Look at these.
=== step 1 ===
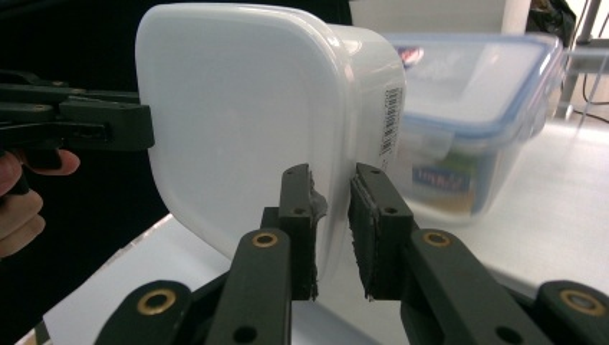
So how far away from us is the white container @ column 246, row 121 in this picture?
About 13.1 centimetres.
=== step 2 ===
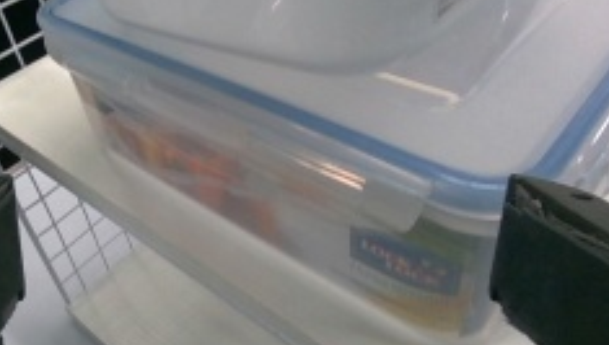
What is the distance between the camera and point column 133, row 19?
16.9 centimetres from the camera.
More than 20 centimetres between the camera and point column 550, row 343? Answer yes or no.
no
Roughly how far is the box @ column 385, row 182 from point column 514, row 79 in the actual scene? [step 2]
4.8 centimetres or so.
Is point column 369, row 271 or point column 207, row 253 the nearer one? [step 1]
Point column 369, row 271 is closer to the camera.
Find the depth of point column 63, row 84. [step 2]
Close to 29.2 centimetres.
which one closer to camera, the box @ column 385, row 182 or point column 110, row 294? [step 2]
Going with the box @ column 385, row 182.
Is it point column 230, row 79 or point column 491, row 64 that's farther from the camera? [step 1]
My answer is point column 491, row 64.
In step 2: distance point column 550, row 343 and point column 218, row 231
13.2 centimetres
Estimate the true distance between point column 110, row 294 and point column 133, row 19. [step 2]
Just about 30.0 centimetres.
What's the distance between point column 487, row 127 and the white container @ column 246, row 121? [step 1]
10.6 centimetres or so.
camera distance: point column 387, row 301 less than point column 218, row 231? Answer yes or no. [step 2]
yes
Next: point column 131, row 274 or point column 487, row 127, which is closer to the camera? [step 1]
Looks like point column 487, row 127.
